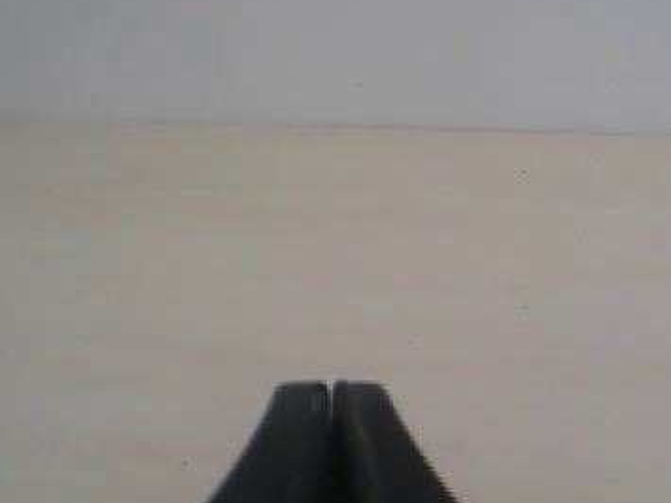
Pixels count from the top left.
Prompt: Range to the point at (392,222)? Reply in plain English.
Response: I'd say 60.0 cm.

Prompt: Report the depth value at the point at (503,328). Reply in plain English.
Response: Around 50.1 cm.

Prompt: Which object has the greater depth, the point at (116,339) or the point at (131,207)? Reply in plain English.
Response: The point at (131,207), I'd say.

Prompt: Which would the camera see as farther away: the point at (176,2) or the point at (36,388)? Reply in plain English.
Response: The point at (176,2) is deeper.

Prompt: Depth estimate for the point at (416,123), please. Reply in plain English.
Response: It's roughly 72.8 cm from the lens.

